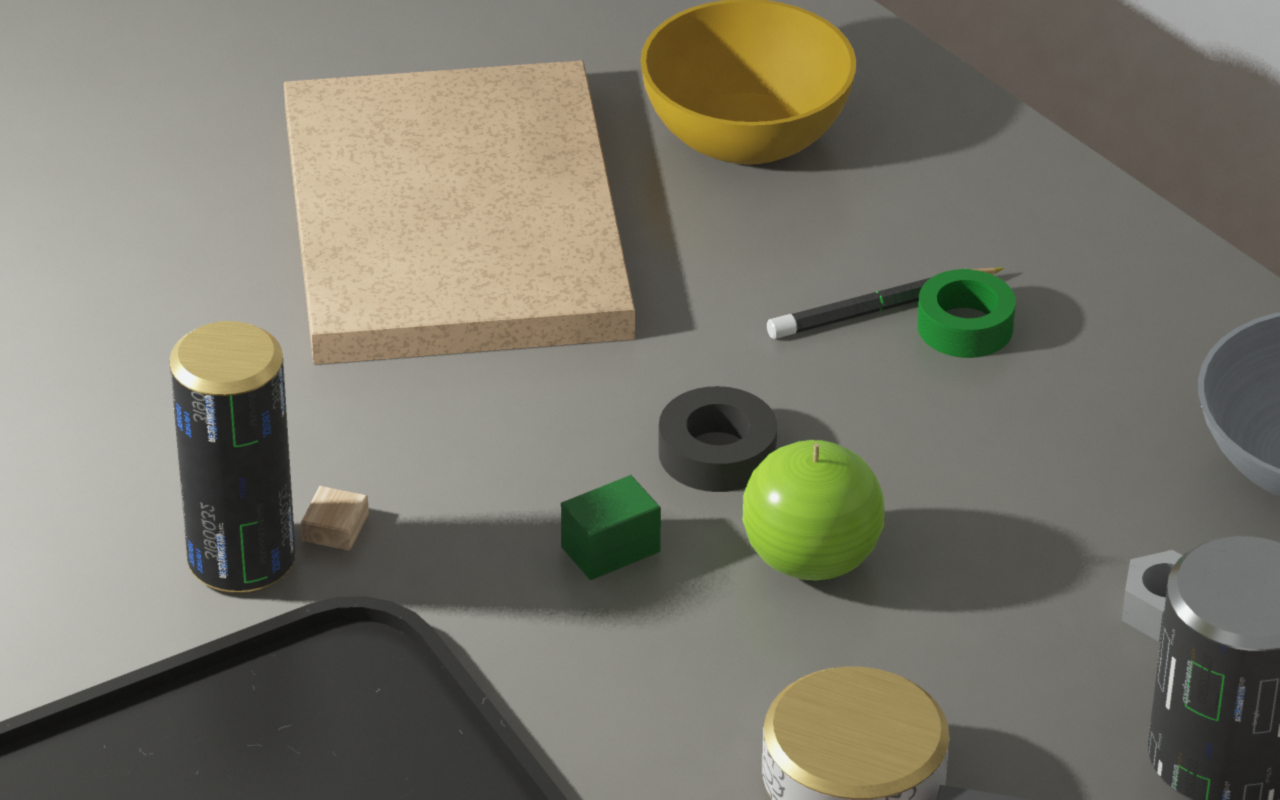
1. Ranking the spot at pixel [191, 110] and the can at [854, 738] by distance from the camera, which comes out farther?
the spot at pixel [191, 110]
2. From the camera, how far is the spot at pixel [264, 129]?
2.28 m
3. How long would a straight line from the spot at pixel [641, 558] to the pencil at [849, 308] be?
0.22 m
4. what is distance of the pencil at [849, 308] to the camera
2.15 m
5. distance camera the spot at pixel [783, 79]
2.30 m
